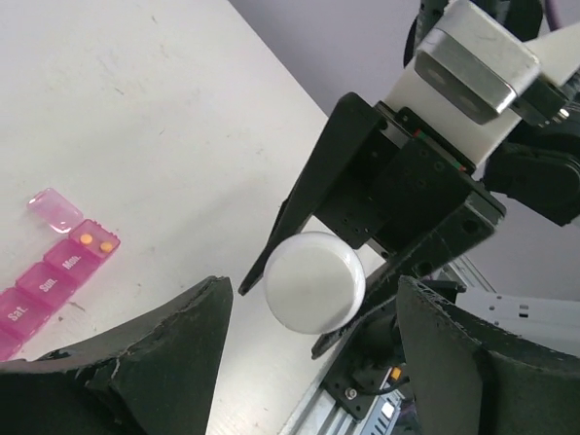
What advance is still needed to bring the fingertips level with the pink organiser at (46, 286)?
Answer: Close to 3.5 inches.
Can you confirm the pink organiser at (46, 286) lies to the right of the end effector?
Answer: nope
